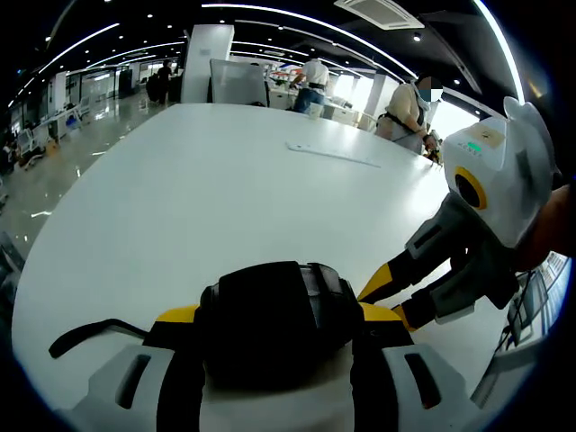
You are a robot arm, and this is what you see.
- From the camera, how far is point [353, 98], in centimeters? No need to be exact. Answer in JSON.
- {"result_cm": 420}
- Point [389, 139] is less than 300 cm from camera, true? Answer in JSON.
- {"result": true}
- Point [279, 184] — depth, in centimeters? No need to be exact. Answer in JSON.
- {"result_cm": 31}
